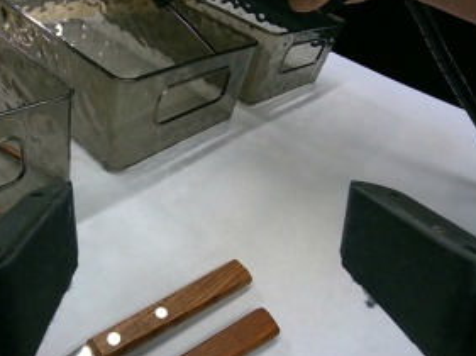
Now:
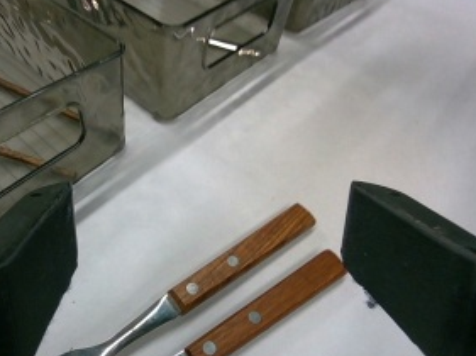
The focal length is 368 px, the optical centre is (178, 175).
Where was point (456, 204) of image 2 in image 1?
hidden
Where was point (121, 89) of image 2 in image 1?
[68, 131]
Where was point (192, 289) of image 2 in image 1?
[113, 339]
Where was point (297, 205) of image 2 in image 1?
[234, 262]
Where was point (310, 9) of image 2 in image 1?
[263, 86]
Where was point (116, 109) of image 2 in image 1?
[61, 151]
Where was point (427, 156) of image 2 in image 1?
hidden
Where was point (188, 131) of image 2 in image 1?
[136, 182]
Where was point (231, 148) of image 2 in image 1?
[176, 202]
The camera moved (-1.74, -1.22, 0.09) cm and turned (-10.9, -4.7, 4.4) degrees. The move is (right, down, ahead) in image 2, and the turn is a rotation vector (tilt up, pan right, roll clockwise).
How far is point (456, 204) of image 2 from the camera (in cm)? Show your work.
Same point in image 1: hidden, so can't triangulate
Depth by eye ≈ 24.0 cm
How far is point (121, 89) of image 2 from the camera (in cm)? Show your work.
Same point in image 1: (68, 131)
Lens distortion: small
Corrected for the turn = (68, 131) rotated by (10.9, 4.7, -4.4) degrees = (91, 67)
Parallax in x = 91 - 121 = -30 px
Pixels from centre = 91 - 178 = -87 px
Depth = (focal length · move right - pixels from centre · move ahead) / parallax = (368 · (-1.74) - (-87) · 0.09) / (-30) = (-640.32 - (-7.83)) / (-30) = -632.49 / (-30) = 21.1 cm
